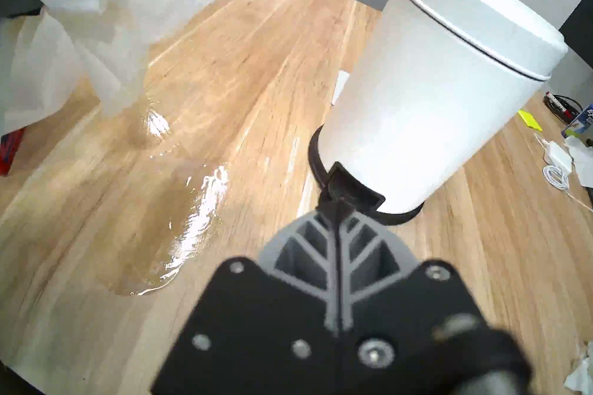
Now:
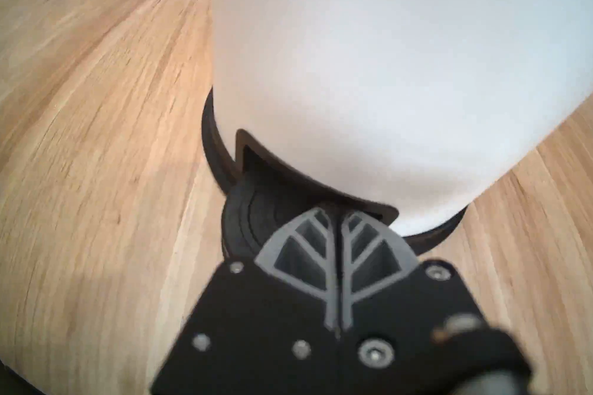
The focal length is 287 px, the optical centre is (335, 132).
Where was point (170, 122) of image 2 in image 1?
[295, 150]
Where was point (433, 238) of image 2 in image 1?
[398, 219]
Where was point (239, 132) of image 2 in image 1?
[336, 162]
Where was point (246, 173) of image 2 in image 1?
[333, 177]
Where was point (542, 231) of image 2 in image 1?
[457, 235]
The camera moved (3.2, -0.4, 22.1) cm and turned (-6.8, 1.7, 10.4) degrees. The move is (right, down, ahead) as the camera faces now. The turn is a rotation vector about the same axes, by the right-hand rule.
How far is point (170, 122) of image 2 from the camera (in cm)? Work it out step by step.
In image 1: (295, 150)
Lens distortion: too large to triangulate
Depth ≈ 15.9 cm
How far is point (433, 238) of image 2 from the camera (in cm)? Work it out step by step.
In image 1: (398, 219)
Lens distortion: small
Without the rotation = (398, 219) rotated by (6.8, -1.7, -10.4) degrees = (399, 171)
Disparity in y = 171 − 238 = -67 px
Pixels from centre = 171 − 132 = 39 px
Depth = (focal length × move down − pixels from centre × move ahead) / disparity = (287 × (-0.4) − 39 × 22.1) / (-67) = (-114.8 − 861.9) / (-67) = -976.7 / (-67) = 14.6 cm
